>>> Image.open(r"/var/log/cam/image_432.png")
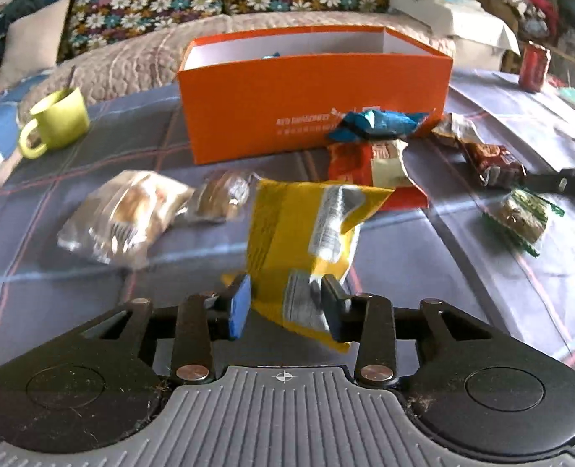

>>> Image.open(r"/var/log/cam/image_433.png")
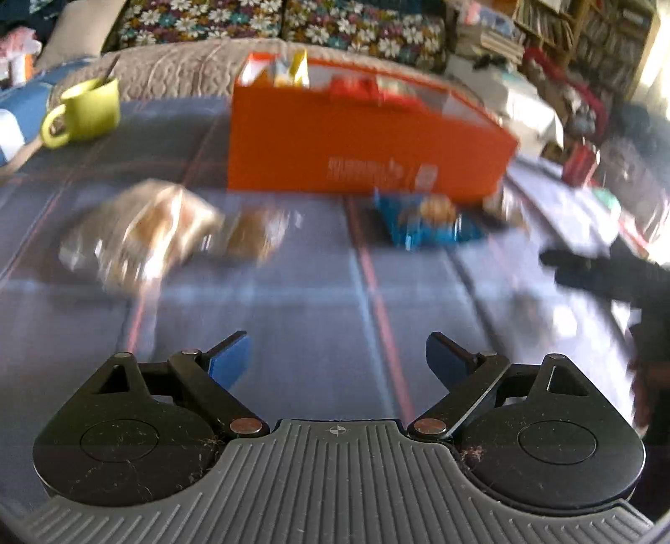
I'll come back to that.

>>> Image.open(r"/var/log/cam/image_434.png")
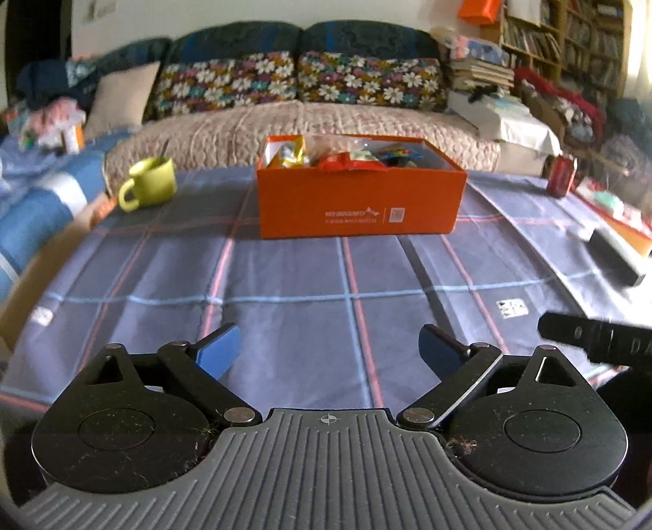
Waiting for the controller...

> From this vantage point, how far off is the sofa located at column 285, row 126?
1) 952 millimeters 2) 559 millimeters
1) 952 millimeters
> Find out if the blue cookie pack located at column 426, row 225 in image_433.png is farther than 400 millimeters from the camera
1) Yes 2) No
2) No
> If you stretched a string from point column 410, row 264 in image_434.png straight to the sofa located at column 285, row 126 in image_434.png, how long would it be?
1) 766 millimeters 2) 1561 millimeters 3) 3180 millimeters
1) 766 millimeters
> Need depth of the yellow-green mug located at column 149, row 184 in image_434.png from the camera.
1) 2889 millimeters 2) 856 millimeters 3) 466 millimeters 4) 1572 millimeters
3) 466 millimeters
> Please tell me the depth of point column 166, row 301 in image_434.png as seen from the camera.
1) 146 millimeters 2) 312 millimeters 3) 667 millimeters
2) 312 millimeters
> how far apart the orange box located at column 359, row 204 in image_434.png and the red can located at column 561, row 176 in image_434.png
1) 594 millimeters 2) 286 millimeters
1) 594 millimeters
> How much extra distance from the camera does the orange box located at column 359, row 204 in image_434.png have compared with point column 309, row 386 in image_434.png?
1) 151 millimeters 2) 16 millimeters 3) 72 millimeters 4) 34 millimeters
1) 151 millimeters
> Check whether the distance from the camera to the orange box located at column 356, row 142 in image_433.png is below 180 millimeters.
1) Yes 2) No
2) No
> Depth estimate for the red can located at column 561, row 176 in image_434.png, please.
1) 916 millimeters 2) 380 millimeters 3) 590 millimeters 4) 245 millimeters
3) 590 millimeters
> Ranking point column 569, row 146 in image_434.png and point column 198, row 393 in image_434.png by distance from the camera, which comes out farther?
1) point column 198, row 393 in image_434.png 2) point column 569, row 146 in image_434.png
2) point column 569, row 146 in image_434.png
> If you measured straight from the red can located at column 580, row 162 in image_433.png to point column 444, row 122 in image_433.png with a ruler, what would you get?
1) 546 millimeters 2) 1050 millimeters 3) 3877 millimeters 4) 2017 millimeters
1) 546 millimeters
